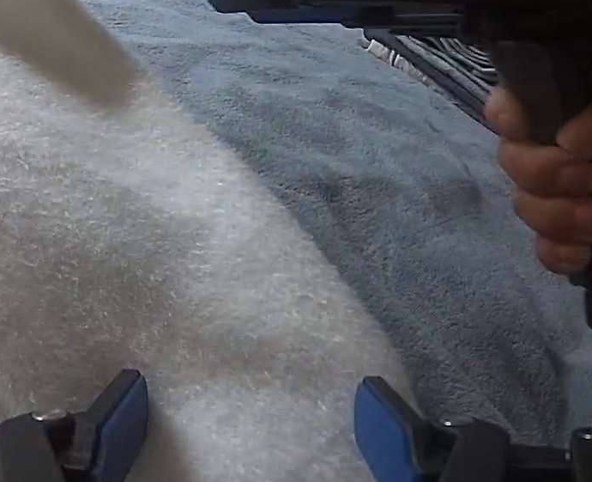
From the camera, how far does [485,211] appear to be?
35.8 cm

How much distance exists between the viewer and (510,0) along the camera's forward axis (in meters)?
0.162

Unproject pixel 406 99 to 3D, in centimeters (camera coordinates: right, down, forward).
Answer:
(8.8, -11.1, 49.6)

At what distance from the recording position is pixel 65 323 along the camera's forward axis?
0.522 feet

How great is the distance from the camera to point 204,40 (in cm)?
38.7

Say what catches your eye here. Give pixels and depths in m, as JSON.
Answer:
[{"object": "grey-blue bed cover", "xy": [330, 142], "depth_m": 0.335}]

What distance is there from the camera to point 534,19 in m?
0.168

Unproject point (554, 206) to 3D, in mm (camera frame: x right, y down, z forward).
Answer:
(85, -11, 198)

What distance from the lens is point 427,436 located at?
10.7cm

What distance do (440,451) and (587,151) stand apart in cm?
11.9

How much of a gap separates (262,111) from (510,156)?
6.16 inches

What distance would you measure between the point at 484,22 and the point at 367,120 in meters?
0.217

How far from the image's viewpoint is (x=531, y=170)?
0.652 feet

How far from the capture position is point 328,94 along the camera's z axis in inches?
15.89

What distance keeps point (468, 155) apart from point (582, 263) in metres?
0.243
